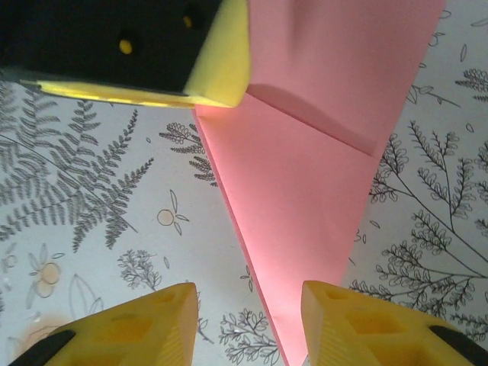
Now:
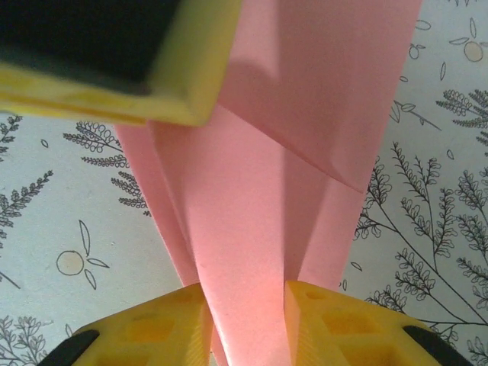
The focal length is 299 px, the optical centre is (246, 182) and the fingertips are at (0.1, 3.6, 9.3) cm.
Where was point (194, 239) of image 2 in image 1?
[237, 201]
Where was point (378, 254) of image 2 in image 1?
[395, 215]
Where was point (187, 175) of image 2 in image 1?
[229, 151]
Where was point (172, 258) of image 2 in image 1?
[229, 214]
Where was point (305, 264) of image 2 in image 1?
[327, 220]
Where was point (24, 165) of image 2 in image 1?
[137, 155]
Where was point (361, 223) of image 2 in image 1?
[379, 189]
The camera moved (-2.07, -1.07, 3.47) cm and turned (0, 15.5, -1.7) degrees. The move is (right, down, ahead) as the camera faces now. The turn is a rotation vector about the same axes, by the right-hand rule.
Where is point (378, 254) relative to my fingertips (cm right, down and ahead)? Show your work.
Match in image 1: (395, 215)
Lens distortion: small
With the camera's turn undone = (395, 215) rotated by (0, -15.5, 1.7) degrees = (303, 215)
Parallax in x = 303 - 378 = -75 px
Pixels from centre = 303 - 246 = 57 px
Depth = (focal length * move right - pixels from centre * move ahead) / parallax = (299 * (-2.07) - 57 * 3.47) / (-75) = (-618.93 - 197.79) / (-75) = -816.72 / (-75) = 10.9 cm
Right of the camera = (x - centre x) * depth / focal length = (378 - 246) * 10.9 / 299 = 4.8 cm
Down from the camera = (y - centre y) * depth / focal length = (254 - 182) * 10.9 / 299 = 2.6 cm
Offset = (right, down, depth) - fingertips = (4.8, 2.6, 10.9) - (0.1, 3.6, 9.3) = (4.7, -1.0, 1.6) cm
Between the fingers? no
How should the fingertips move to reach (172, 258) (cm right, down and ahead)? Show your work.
Match in image 1: (229, 214)
Lens distortion: small
With the camera's turn undone = (229, 214) rotated by (0, -15.5, 1.7) degrees = (143, 214)
Parallax in y = 214 - 258 = -44 px
Pixels from centre = 214 - 182 = 32 px
Depth = (focal length * move down - pixels from centre * move ahead) / parallax = (299 * (-1.07) - 32 * 3.47) / (-44) = (-319.93 - 111.04) / (-44) = -430.97 / (-44) = 9.8 cm
Right of the camera = (x - centre x) * depth / focal length = (172 - 246) * 9.8 / 299 = -2.4 cm
Down from the camera = (y - centre y) * depth / focal length = (258 - 182) * 9.8 / 299 = 2.5 cm
Offset = (right, down, depth) - fingertips = (-2.4, 2.5, 9.8) - (0.1, 3.6, 9.3) = (-2.5, -1.1, 0.5) cm
Between the fingers? maybe
